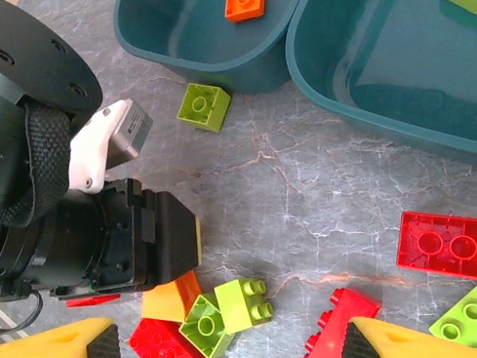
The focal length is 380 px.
- How far is the green square brick at 202,327 from the end effector fingertips? Use inches. Round it. Leave out the unit.
= 7
- Which would be closer to the fingertips, the larger orange lego at 246,0 or the green lego at 204,106?
= green lego
